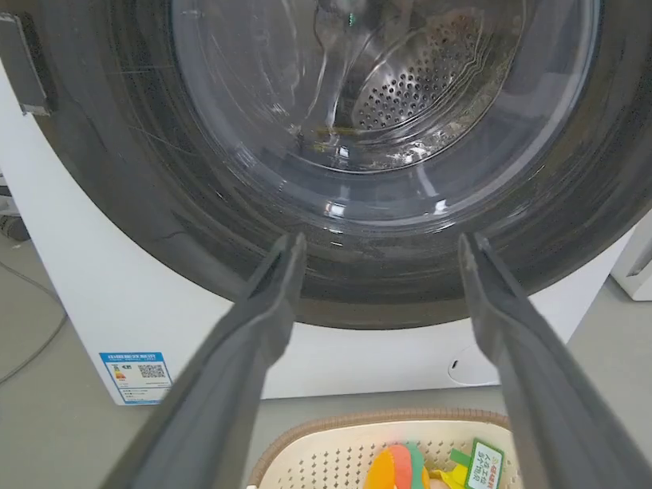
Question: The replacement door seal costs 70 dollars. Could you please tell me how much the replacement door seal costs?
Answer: 70 dollars

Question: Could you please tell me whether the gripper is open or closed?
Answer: The gripper is open.

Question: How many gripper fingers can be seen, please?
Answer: Two gripper fingers can be seen.

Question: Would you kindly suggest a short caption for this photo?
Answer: Gripper facing a front-loading washing machine

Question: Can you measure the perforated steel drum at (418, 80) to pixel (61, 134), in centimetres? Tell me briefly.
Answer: Best guess: 27.7 centimetres.

